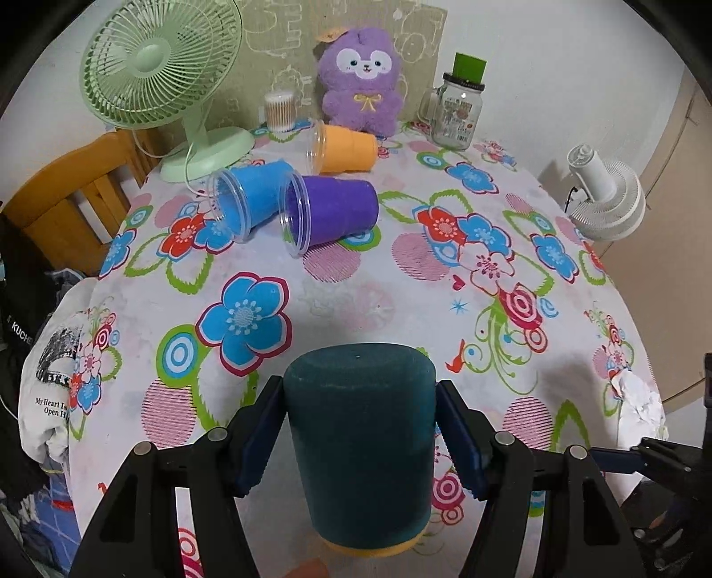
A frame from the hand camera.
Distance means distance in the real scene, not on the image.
Q1. How far is the point at x=358, y=447 to the point at x=298, y=198?
A1. 7.1 inches

Q2. How far is the point at x=466, y=232 to the point at x=343, y=510?
A2. 11.4 inches

Q3. How far is the point at x=157, y=365 to the point at x=200, y=242?
A3. 5.6 inches

